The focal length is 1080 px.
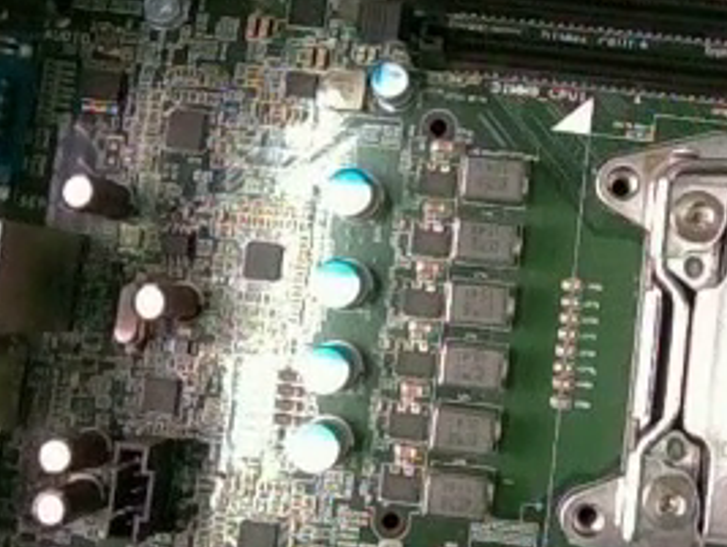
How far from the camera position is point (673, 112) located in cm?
17.6

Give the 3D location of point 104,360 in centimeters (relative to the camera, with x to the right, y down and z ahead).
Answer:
(-4.3, 1.4, 19.2)

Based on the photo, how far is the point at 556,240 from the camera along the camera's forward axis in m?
0.179

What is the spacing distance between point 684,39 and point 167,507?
0.116 metres

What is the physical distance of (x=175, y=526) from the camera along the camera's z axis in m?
0.189

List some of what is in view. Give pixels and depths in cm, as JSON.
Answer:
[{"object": "cpu cover", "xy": [717, 346], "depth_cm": 16.8}]

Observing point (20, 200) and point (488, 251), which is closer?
point (488, 251)

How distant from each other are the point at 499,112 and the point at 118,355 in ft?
0.250

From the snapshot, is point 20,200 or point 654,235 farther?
point 20,200

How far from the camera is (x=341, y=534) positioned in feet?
0.605

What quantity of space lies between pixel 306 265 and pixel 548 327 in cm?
4.2

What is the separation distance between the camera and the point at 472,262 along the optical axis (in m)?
0.177

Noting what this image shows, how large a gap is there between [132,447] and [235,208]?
1.65 inches

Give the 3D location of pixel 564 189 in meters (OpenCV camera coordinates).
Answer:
(0.034, -0.014, 0.179)

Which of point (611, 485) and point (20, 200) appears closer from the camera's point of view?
point (611, 485)

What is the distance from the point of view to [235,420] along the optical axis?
188 mm

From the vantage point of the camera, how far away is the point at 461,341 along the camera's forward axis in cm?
17.7

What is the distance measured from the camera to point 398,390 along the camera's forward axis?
0.183 m
